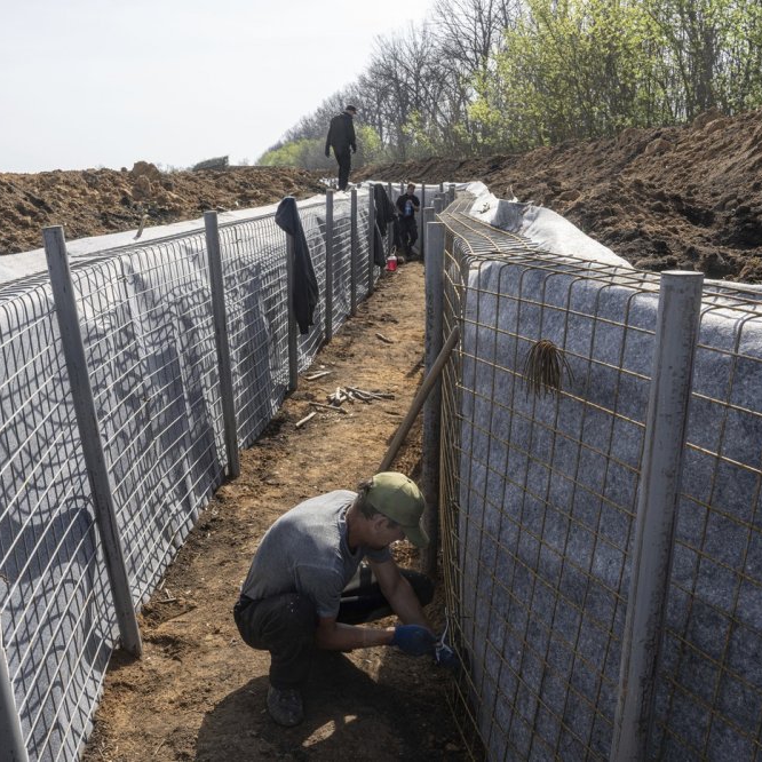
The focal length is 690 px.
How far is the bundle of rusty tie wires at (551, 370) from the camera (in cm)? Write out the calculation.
Edges: (547, 339), (547, 392)
Real size: about 16.6 cm
Size in pixels = 392 - 339 = 53 px
Depth = focal length * real size / size in pixels = 690 * 16.6 / 53 = 216.1 cm
